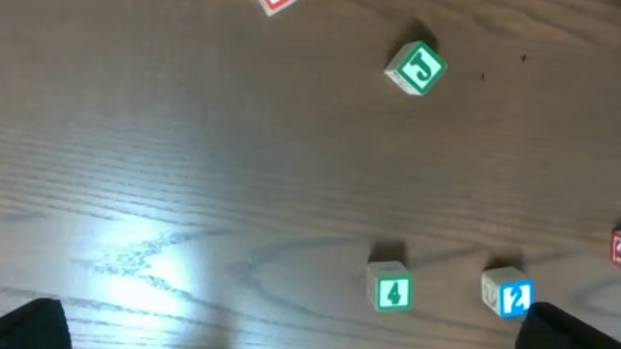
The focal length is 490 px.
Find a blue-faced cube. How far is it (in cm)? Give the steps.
Position in the image: (507, 286)
Endpoints: (507, 267), (507, 318)
Span in pixels = 318 - 267 = 51 px
Real span ~ 4.2 cm
Depth = focal length * real span / span in pixels = 490 * 4.2 / 51 = 40.4 cm
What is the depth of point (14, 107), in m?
0.370
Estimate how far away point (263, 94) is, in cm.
38.6
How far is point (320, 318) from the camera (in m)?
0.419
